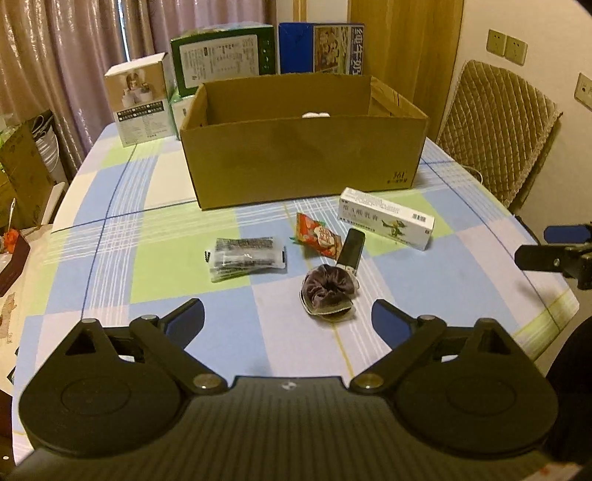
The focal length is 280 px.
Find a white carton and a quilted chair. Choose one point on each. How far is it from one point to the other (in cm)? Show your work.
White carton: pixel (387, 218), depth ≈ 33.1 cm
Quilted chair: pixel (496, 130), depth ≈ 68.3 cm
Difference in the image plane ≈ 66.2 cm
Depth difference = 68.3 - 33.1 = 35.2 cm
Distance = √(difference in the image plane² + depth difference²) = √(66.2² + 35.2²) = 75.0 cm
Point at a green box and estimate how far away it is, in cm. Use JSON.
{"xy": [224, 59], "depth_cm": 45.1}
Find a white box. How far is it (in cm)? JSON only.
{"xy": [139, 102], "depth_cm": 48.0}
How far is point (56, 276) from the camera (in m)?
0.298
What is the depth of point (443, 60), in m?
0.785
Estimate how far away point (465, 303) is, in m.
0.272
